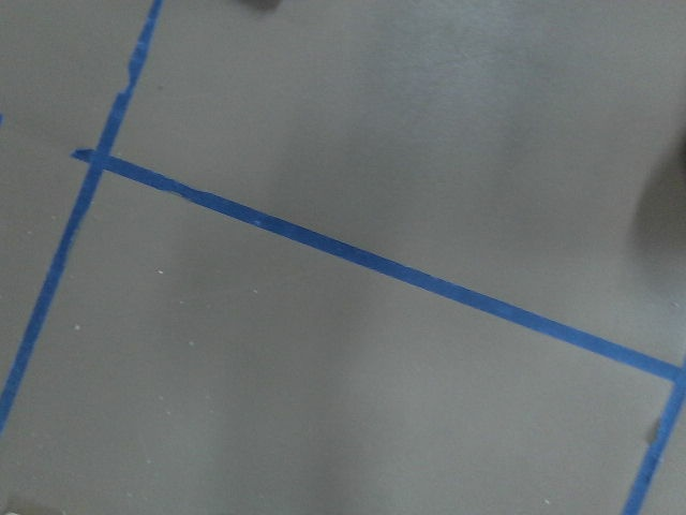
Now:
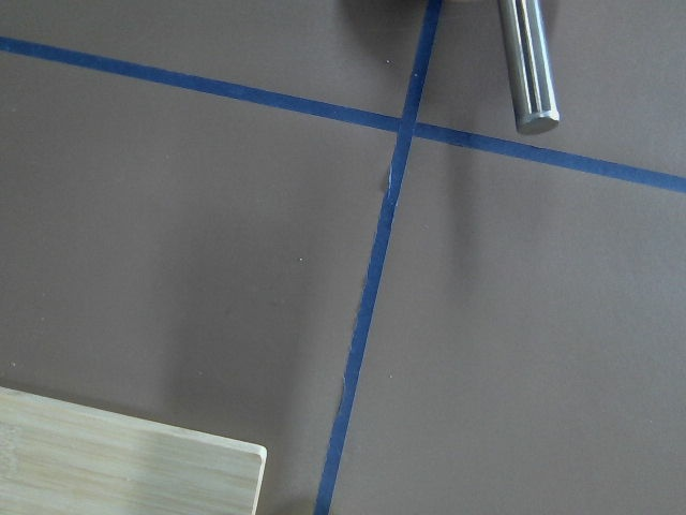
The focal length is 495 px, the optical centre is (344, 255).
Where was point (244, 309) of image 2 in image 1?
out of view
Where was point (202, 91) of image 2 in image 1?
[465, 304]
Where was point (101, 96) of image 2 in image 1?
[353, 291]
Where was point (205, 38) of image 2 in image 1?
[476, 245]
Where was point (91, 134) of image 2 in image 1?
[337, 331]
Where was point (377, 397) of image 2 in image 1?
out of view
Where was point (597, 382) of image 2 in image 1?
out of view
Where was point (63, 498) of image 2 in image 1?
out of view
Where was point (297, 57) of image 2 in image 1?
[575, 283]
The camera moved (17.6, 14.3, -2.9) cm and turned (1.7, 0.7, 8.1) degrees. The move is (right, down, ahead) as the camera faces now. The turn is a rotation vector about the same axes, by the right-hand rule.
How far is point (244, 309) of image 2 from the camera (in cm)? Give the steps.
In image 1: out of view, so can't triangulate
Depth by eye ≈ 34.1 cm
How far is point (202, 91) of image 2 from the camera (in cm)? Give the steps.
In image 1: (465, 304)
Lens distortion: small
Without the rotation = (465, 304) rotated by (-1.7, -0.7, -8.1) degrees = (466, 302)
Shift in x = 466 - 202 = 264 px
Pixels from centre = 466 - 344 = 122 px
Depth = (focal length * move right - pixels from centre * move ahead) / shift = (495 * 17.6 - 122 * (-2.9)) / 264 = (8712 - (-353.8)) / 264 = 9065.8 / 264 = 34.3 cm
